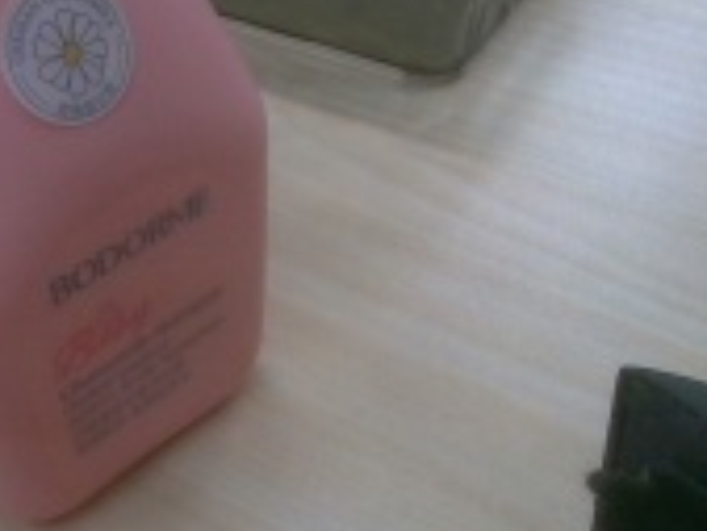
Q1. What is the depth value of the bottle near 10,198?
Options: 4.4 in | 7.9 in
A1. 4.4 in

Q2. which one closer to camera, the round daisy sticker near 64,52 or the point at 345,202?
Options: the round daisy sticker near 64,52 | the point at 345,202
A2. the round daisy sticker near 64,52

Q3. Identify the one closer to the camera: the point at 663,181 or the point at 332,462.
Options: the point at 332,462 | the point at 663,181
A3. the point at 332,462

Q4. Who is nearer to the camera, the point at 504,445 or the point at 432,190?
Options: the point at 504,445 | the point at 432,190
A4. the point at 504,445

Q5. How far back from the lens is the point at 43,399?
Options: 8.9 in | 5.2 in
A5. 5.2 in

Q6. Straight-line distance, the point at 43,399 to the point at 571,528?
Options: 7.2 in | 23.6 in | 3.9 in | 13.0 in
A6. 3.9 in

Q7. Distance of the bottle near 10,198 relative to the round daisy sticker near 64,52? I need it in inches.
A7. 0.8 in.

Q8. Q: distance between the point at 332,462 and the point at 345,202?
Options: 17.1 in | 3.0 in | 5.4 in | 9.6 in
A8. 3.0 in

